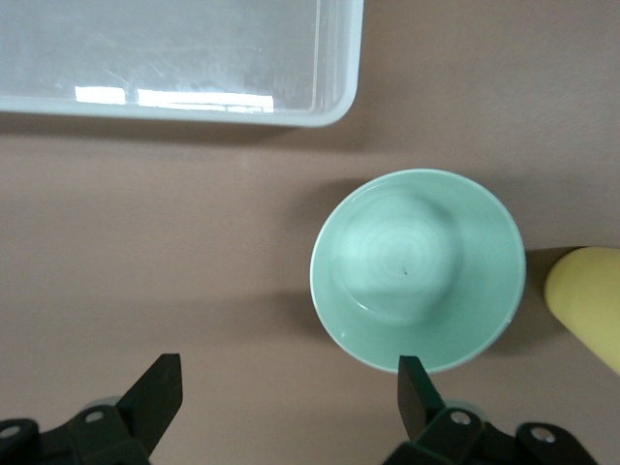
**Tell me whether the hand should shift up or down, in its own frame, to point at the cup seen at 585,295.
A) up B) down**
A

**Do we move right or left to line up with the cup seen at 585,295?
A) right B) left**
A

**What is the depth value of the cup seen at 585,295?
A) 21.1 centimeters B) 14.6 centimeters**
A

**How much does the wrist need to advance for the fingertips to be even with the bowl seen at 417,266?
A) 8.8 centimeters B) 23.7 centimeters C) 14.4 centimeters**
A

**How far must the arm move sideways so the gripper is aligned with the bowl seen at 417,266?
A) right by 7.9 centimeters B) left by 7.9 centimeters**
A

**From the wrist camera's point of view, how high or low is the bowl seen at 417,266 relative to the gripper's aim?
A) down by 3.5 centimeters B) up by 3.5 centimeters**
B

